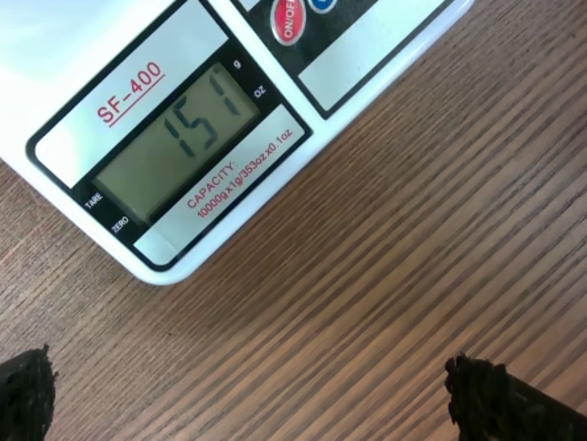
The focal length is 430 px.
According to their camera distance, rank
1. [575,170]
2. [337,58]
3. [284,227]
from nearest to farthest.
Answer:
[337,58], [284,227], [575,170]

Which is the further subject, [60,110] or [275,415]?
[275,415]

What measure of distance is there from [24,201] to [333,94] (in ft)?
0.358

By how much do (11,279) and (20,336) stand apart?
2.1 cm

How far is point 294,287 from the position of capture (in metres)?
0.164

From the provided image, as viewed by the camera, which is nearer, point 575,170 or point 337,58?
point 337,58

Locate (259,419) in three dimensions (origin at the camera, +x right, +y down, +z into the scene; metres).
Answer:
(-0.014, 0.080, 0.170)

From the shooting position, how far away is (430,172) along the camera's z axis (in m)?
0.169

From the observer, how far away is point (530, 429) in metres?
0.075

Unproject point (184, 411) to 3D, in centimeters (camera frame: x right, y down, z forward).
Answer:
(-4.3, 7.4, 16.3)

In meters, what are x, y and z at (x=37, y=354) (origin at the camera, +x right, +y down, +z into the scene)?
(-0.055, 0.029, 0.087)

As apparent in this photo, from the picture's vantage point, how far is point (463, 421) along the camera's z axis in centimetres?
10.0

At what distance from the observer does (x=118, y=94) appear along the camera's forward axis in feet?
0.392

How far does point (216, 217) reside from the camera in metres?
0.137

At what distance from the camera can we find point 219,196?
5.34 inches

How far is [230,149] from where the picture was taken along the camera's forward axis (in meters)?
0.133

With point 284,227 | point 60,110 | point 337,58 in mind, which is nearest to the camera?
point 60,110

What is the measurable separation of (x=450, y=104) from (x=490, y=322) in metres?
0.092

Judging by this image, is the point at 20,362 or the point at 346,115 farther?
the point at 346,115

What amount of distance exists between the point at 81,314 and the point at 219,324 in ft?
0.165

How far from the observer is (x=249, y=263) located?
15.9cm

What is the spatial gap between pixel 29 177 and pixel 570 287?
0.695ft

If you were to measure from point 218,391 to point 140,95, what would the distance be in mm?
113
